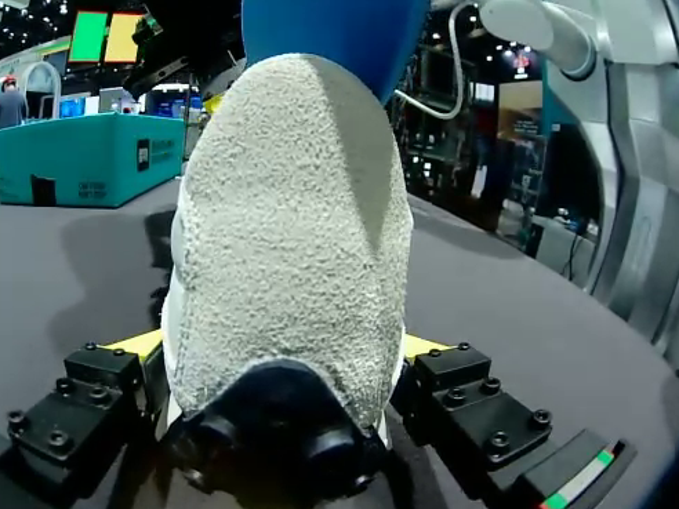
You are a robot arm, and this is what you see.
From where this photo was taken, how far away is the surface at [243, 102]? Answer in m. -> The depth is 0.058 m.
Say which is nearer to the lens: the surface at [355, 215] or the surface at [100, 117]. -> The surface at [355, 215].
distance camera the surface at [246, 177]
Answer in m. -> Close to 0.059 m.
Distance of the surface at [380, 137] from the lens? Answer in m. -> Close to 0.067 m.
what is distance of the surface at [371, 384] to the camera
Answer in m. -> Roughly 0.066 m from the viewpoint.
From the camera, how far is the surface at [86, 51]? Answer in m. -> 2.705 m, roughly.
